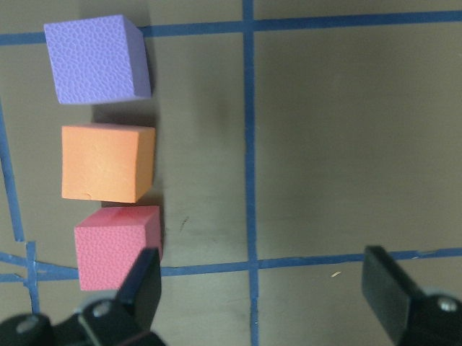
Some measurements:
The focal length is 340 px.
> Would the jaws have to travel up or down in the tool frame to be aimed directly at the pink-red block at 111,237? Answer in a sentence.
In gripper coordinates, pointing straight at the pink-red block at 111,237 requires the gripper to move down.
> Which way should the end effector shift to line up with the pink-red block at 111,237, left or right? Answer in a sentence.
To bring the tool in line with the pink-red block at 111,237, nudge it left.
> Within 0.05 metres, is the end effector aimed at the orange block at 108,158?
no
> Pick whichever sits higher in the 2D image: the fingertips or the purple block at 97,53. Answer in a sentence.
The purple block at 97,53 is higher in the 2D image.
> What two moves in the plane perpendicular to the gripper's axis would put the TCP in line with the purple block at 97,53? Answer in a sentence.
The alignment correction needed for the purple block at 97,53 in the gripper's frame is 0.118 metres left and 0.105 metres up.
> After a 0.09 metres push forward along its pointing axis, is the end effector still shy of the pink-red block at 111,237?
yes
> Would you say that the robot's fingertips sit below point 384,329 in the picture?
No.
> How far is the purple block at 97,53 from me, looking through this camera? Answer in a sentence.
The range from the camera to the purple block at 97,53 is 0.251 metres.
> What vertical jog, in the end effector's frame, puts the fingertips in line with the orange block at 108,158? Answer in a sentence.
The gripper's vertical error to the orange block at 108,158, expressed in its own frame, is 0.026 metres up.
